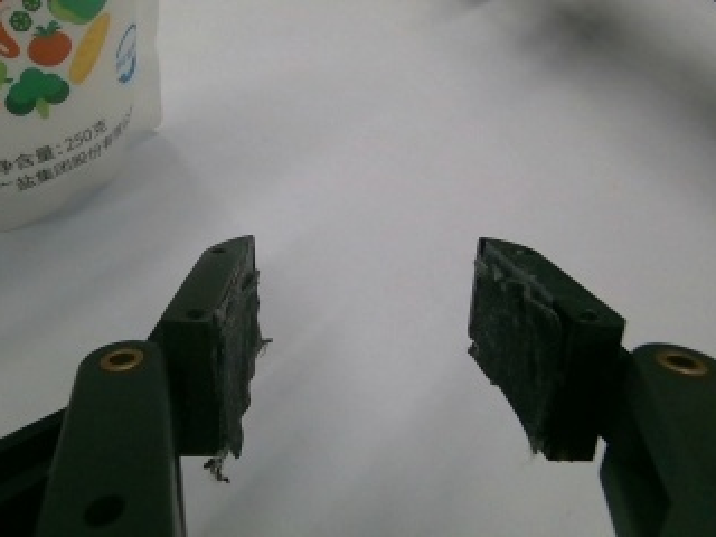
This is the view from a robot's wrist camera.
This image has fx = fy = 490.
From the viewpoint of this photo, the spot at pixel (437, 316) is 18.7 cm away.
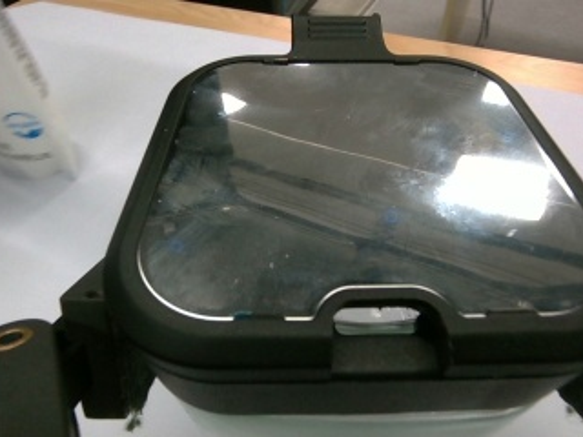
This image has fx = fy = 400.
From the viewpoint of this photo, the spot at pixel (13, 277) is 21.3 cm away.
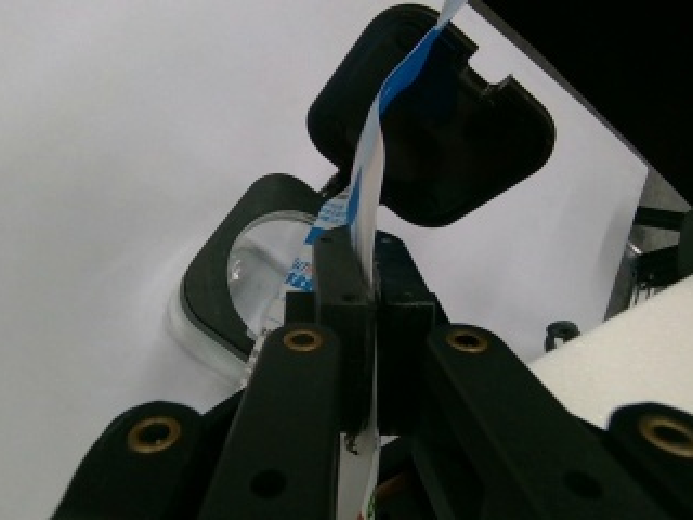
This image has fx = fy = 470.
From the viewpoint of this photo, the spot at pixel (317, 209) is 19.9 cm away.
